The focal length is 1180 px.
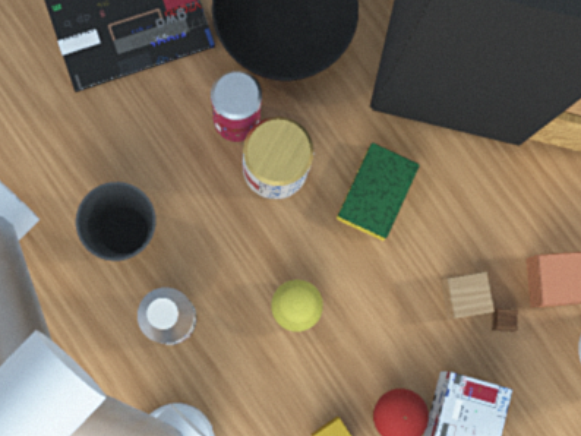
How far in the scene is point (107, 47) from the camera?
134.0 centimetres

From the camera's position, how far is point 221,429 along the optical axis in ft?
4.29

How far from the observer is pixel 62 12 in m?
1.34

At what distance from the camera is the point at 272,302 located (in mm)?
1289

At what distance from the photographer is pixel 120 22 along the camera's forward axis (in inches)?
52.92

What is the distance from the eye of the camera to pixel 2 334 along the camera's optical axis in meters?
0.78

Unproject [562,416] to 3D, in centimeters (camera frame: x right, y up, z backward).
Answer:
(30.4, -22.1, -132.4)

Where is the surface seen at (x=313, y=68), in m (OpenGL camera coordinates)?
(0.026, 0.169, -1.328)

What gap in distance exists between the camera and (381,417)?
1.27 m

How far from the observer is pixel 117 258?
48.38 inches

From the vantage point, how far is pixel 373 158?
52.03 inches

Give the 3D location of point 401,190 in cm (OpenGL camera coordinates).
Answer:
(12.4, 3.0, -131.9)

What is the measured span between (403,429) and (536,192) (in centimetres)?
31.5

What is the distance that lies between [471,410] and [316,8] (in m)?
0.49
